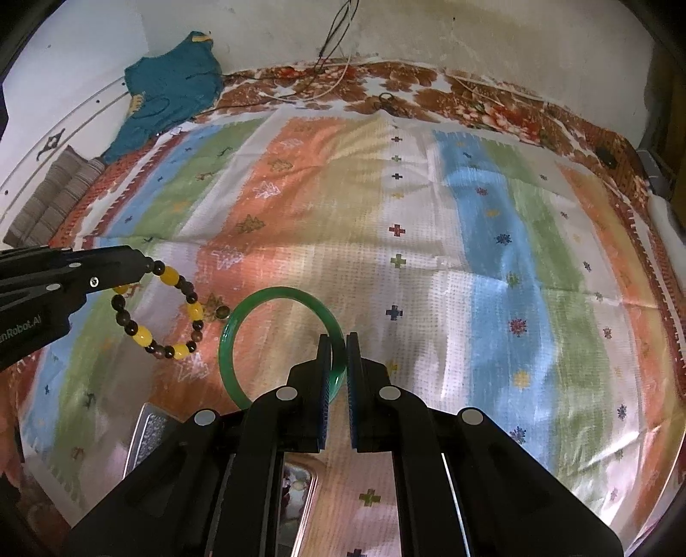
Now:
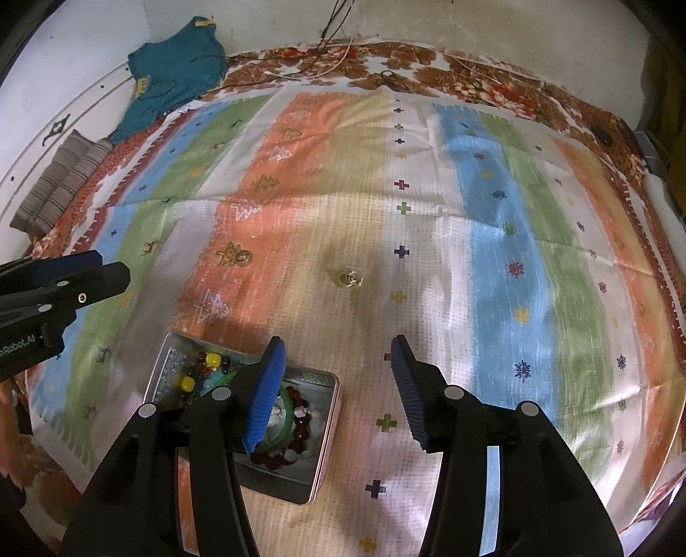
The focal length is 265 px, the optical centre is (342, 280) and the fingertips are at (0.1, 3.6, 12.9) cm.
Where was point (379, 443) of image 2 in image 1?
[361, 516]
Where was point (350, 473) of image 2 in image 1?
[331, 541]
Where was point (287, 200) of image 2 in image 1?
[271, 249]
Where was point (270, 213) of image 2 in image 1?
[252, 264]
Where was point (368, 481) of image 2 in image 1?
[349, 549]
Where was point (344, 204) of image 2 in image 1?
[332, 256]
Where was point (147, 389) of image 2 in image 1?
[131, 446]
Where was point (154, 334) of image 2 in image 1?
[135, 389]
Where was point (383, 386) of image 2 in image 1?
[367, 462]
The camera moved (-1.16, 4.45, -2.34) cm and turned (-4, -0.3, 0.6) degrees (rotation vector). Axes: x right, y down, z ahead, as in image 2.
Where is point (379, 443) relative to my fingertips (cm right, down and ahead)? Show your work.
In image 1: (361, 516)
Lens distortion: too large to triangulate
Depth ≈ 17.8 cm
Right of the camera ≈ 2.9 cm
Down from the camera ≈ 12.9 cm
From the fingertips = (right, down, depth) - fingertips = (2.9, 12.9, 17.8) - (0.1, 3.6, 12.9) = (2.8, 9.3, 4.9) cm
Between the fingers? no
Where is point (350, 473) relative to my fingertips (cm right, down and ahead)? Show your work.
In image 1: (331, 541)
Lens distortion: too large to triangulate
Depth ≈ 16.7 cm
Right of the camera ≈ 0.6 cm
Down from the camera ≈ 15.2 cm
From the fingertips = (right, down, depth) - fingertips = (0.6, 15.2, 16.7) - (0.1, 3.6, 12.9) = (0.5, 11.6, 3.8) cm
Between the fingers? no
